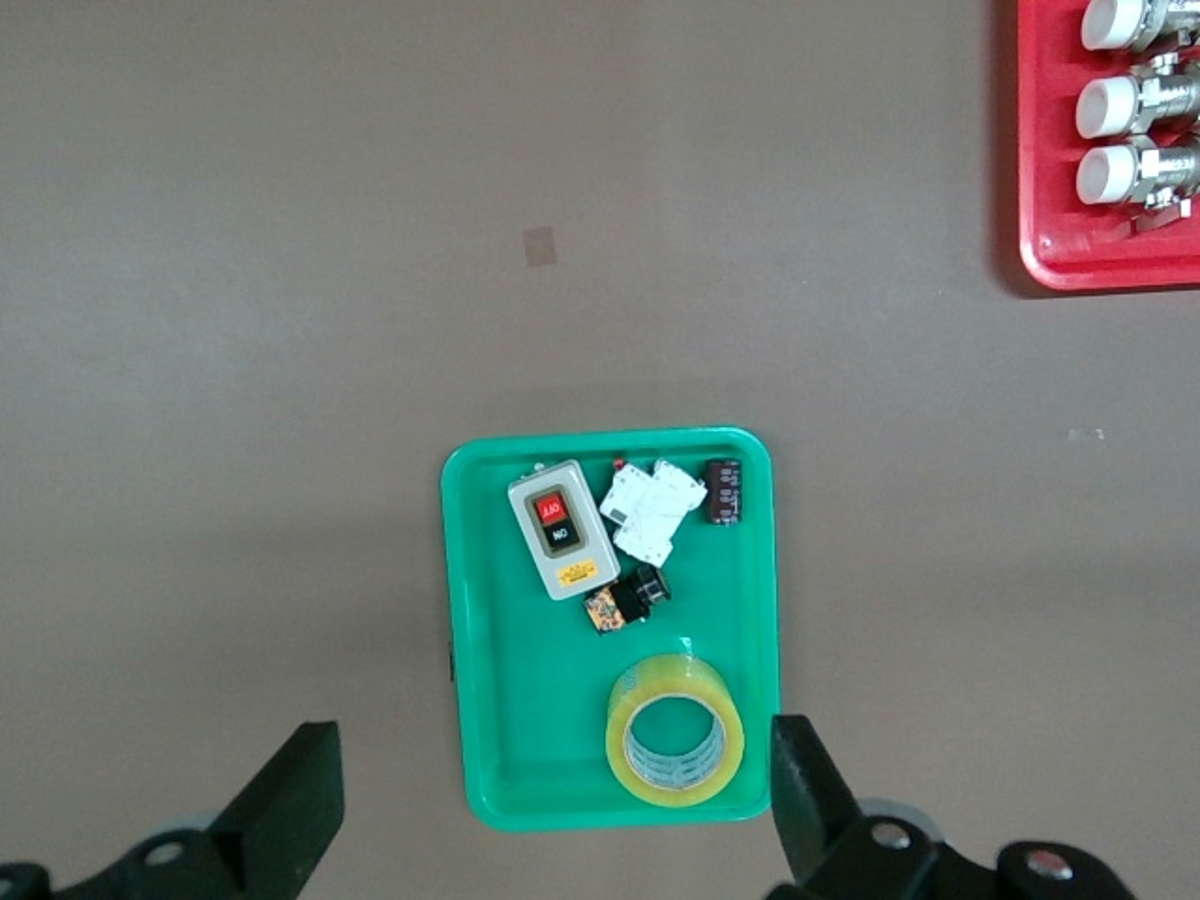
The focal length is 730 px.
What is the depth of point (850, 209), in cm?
57.3
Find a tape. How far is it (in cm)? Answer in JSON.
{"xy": [664, 779], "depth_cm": 59.5}
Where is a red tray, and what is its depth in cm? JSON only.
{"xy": [1077, 248], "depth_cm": 57.5}
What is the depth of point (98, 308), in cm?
58.9
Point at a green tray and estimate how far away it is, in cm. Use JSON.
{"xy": [535, 764], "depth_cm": 63.1}
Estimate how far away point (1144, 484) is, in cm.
59.5
